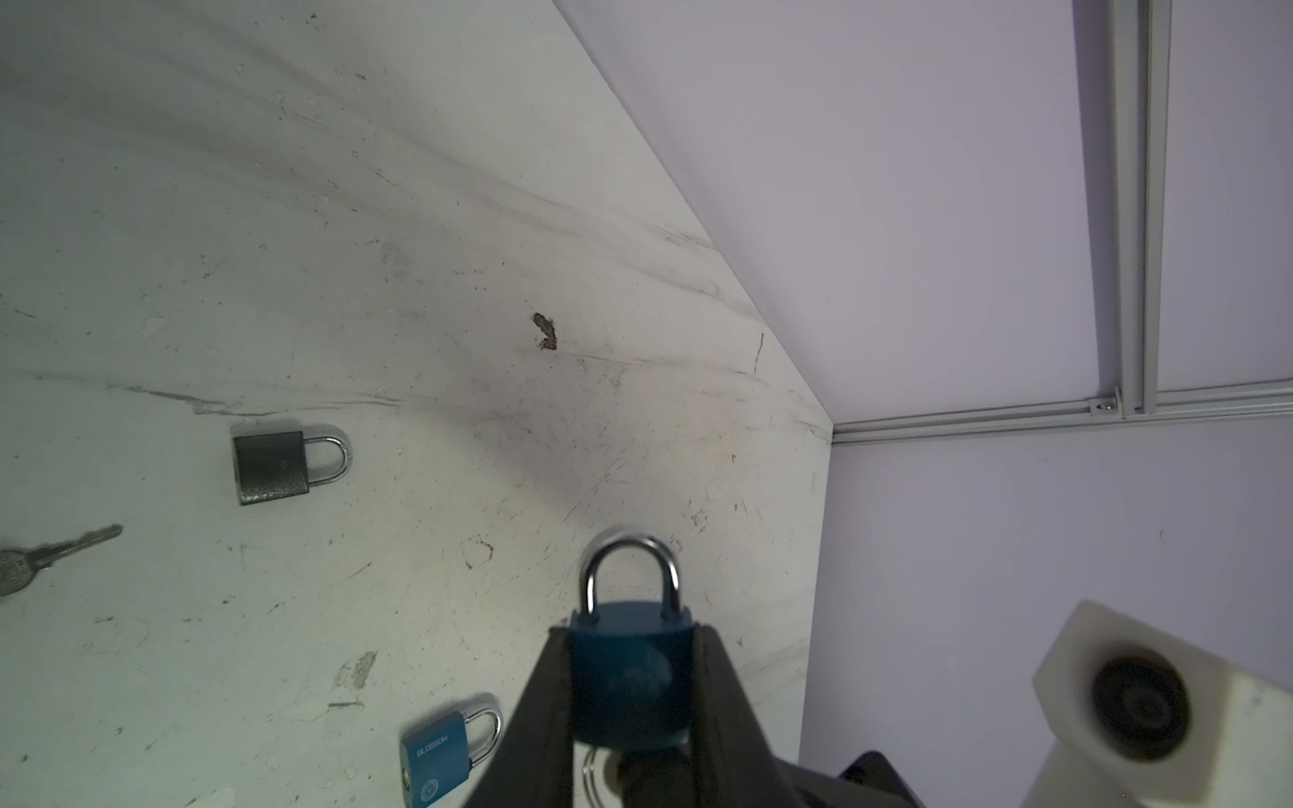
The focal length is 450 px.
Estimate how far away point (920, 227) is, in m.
0.522
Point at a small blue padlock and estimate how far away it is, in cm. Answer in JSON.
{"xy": [438, 761], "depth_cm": 26.8}
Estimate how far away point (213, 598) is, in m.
0.217
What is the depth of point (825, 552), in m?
0.787
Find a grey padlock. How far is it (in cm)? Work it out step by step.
Location: (271, 473)
Endpoints: (290, 432), (296, 494)
Size in the image = √((296 − 290)² + (494 − 432)²) = 62 px
Physical size ≈ 3.1 cm
Distance from the camera = focal length × physical size / size in the image = 450 × 3.1 / 62 = 22.5 cm
